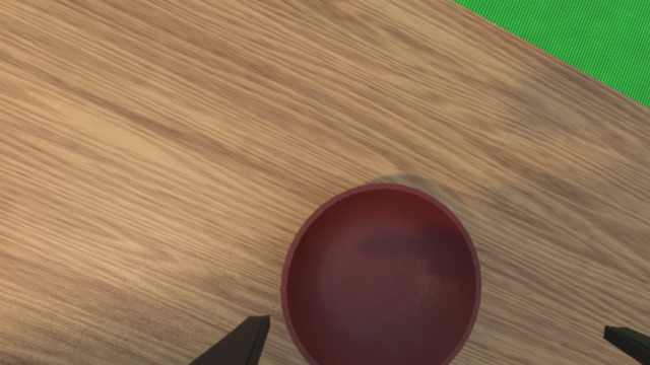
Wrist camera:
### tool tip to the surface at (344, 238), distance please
approx 9 centimetres

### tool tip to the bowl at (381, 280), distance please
approx 9 centimetres

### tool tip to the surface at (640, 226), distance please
approx 21 centimetres

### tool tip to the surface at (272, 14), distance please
approx 18 centimetres

